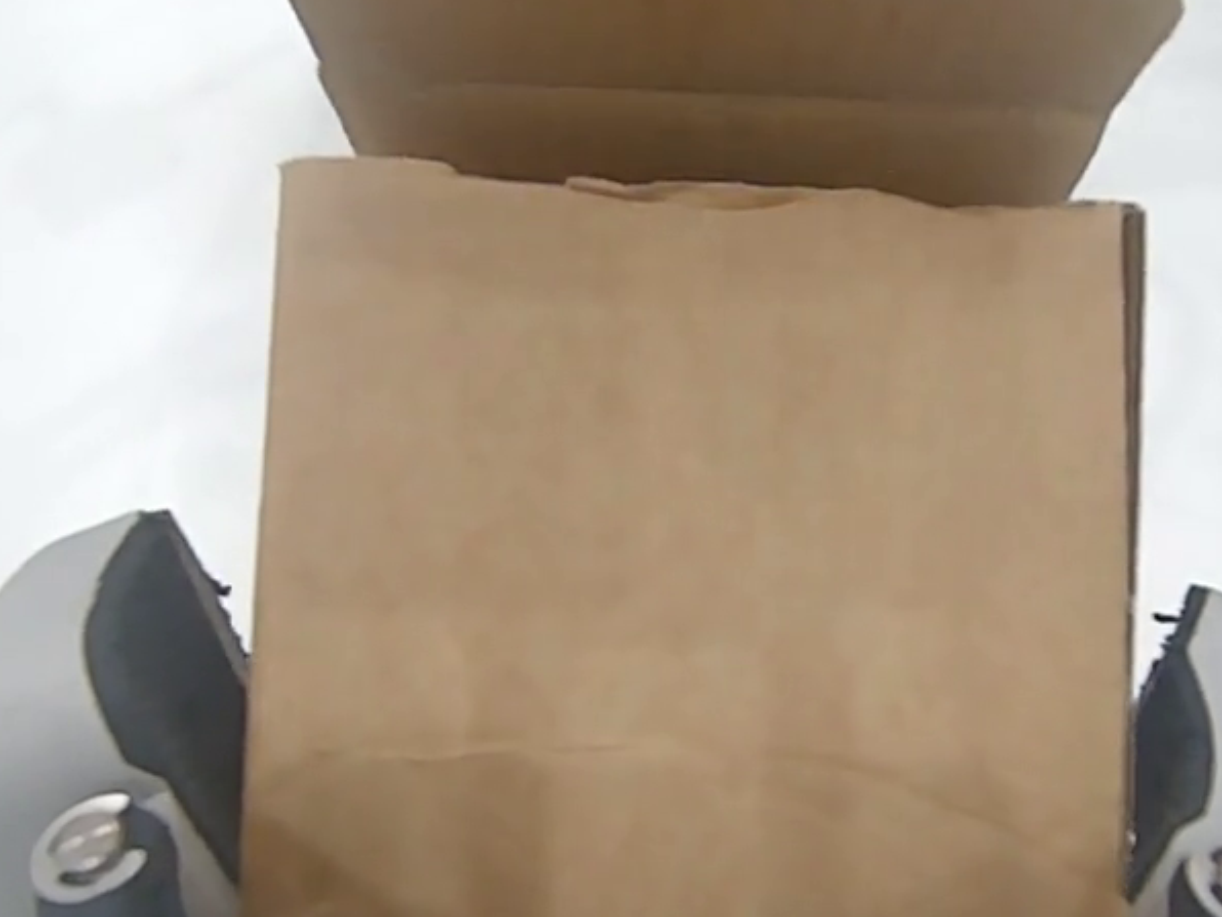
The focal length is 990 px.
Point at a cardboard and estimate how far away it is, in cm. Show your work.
Location: (706, 409)
Endpoints: (268, 463), (1134, 507)
Size in the image = √((1134 - 268)² + (507 - 463)²) = 867 px
Physical size ≈ 8.5 cm
Depth = focal length × physical size / size in the image = 990 × 8.5 / 867 = 9.7 cm
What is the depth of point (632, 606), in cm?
9.4
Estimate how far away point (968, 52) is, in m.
0.080
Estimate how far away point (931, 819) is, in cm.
9.0
